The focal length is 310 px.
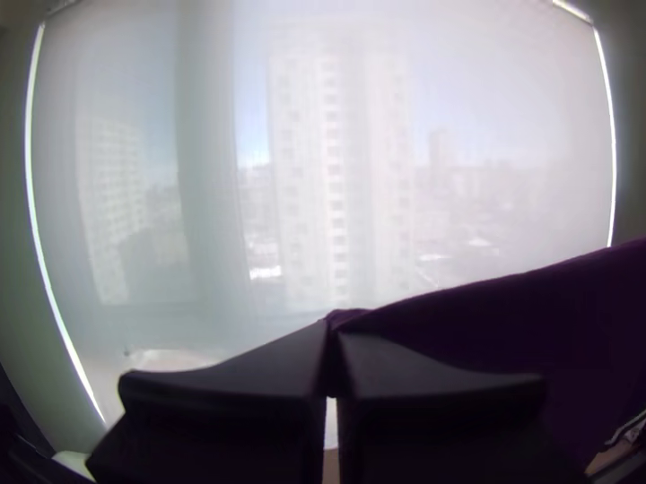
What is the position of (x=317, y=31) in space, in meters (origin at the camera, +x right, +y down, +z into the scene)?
(-0.016, -0.477, 0.585)

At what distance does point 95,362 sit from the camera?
0.694 meters

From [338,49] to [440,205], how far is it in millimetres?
439

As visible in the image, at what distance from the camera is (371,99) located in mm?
633

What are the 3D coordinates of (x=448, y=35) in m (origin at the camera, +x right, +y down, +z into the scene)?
(0.312, -0.526, 0.608)

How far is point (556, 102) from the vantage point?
672 millimetres

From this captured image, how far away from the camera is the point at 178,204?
2.099 feet

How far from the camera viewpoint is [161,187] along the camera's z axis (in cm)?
62.6

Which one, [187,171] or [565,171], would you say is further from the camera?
[565,171]

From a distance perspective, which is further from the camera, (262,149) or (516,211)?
(516,211)

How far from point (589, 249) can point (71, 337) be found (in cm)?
172.8

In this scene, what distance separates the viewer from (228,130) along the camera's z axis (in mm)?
619

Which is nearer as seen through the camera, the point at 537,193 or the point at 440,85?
the point at 440,85

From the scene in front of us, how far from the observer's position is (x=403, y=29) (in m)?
0.598

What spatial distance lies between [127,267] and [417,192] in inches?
28.48

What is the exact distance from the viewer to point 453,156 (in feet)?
2.230

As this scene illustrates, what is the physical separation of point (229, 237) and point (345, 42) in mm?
517

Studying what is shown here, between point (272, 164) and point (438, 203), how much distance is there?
0.395 meters

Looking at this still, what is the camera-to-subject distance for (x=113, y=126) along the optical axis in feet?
1.899

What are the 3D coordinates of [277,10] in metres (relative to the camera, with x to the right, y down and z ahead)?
(-0.108, -0.536, 0.562)

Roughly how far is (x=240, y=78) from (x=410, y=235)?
1.745ft
